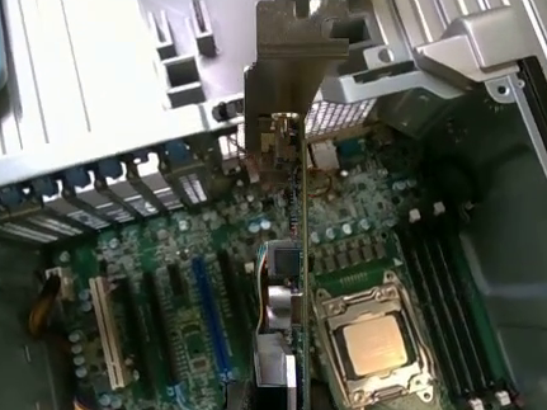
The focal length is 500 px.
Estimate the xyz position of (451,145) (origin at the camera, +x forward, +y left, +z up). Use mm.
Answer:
(381, -131, 44)

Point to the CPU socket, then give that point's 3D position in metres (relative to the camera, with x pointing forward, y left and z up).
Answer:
(376, 345), at (0.386, -0.078, -0.108)

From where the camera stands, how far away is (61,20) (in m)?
0.459

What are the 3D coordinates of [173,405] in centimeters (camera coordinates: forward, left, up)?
(37.7, 7.7, -15.5)

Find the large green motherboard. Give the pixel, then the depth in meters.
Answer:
(173,281), 0.390 meters

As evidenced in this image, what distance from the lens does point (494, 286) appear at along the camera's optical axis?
38.3 cm

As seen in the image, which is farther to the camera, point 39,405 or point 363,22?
point 363,22

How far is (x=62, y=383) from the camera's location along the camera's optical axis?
370 millimetres

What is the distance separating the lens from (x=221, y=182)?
0.401 metres

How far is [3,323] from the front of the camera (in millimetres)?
306

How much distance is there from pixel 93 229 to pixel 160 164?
12.2 cm

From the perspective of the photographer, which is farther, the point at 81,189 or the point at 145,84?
the point at 145,84

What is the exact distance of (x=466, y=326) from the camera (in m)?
0.397

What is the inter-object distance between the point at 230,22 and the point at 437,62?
237 millimetres

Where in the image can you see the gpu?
(303, 268)

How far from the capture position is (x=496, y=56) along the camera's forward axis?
27.9cm

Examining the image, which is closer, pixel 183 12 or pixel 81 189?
pixel 81 189

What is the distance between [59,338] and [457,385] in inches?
12.15

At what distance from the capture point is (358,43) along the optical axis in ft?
1.374

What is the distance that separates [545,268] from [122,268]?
0.297 m
